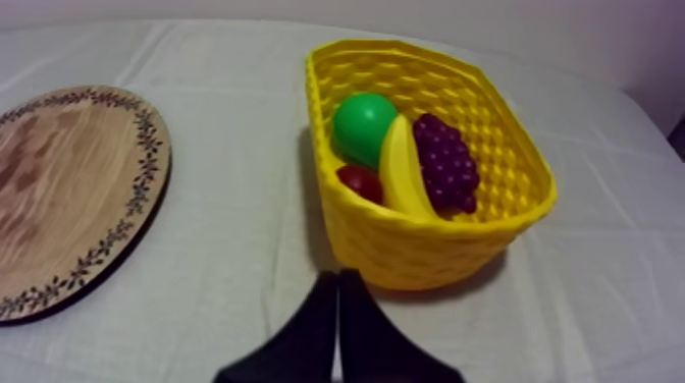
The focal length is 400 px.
Q1. Identify the one closer to the camera: the yellow basket at pixel <438, 255> or the spot at pixel <626, 63>. Tell me briefly.
A1. That would be the yellow basket at pixel <438, 255>.

Q2. I'd like to know the distance between the spot at pixel <206, 111> and the banana at pixel <408, 169>. Answer in inches. Tell me briefly.
A2. Just about 9.0 inches.

Q3. How far does the camera sit from the green fruit at pixel <365, 127>, in inches? Tell me briefly.
A3. Estimated at 13.9 inches.

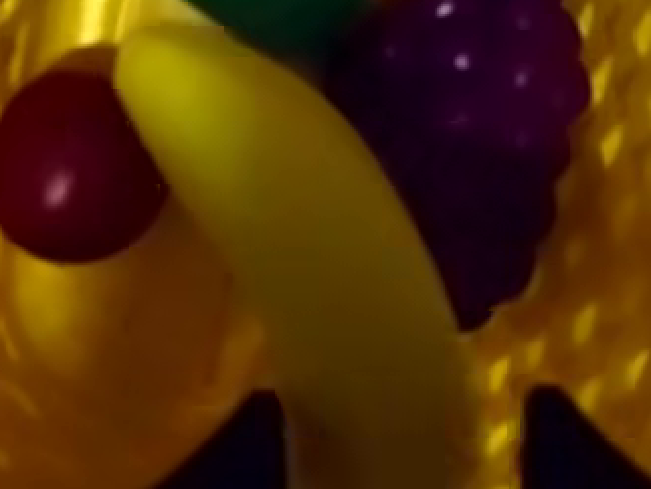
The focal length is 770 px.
Q4. Identify the one closer to the camera: the spot at pixel <497, 387> or the grapes at pixel <491, 107>. Tell me briefly.
A4. That would be the grapes at pixel <491, 107>.

Q5. I'd like to know the distance between the grapes at pixel <491, 107> and the spot at pixel <560, 292>. Answer in inches. Tell me briefly.
A5. Just about 2.2 inches.

Q6. How far does the camera sit from the spot at pixel <84, 105>, in inches? Tell me briefly.
A6. Estimated at 6.6 inches.

